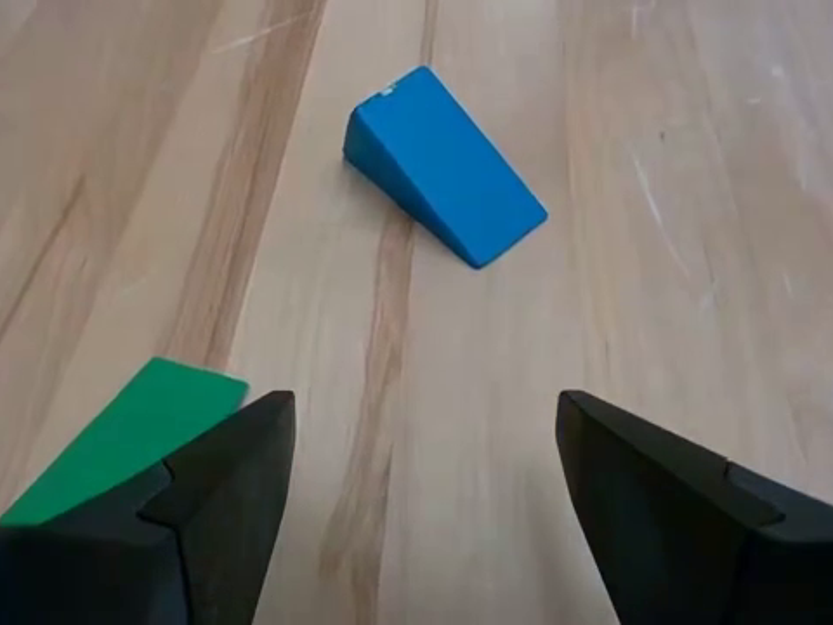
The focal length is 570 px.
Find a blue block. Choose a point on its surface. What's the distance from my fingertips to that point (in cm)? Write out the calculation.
Where the fingertips would meet: pixel (427, 410), depth: about 10.9 cm
Blue block: pixel (417, 146), depth: about 15.9 cm
Ahead = object depth - fingertip depth = 15.9 - 10.9 = 5.0 cm
Right of the fingertips: about 0.2 cm
Down from the fingertips: about -6.6 cm
Distance = sqrt(ahead^2 + right^2 + down^2) = sqrt(5.0^2 + 0.2^2 + (-6.6)^2) = 8.3 cm
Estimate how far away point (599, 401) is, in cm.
10.0
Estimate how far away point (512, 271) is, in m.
0.157
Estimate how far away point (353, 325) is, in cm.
15.4
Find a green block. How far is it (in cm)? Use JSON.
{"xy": [179, 398], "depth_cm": 14.4}
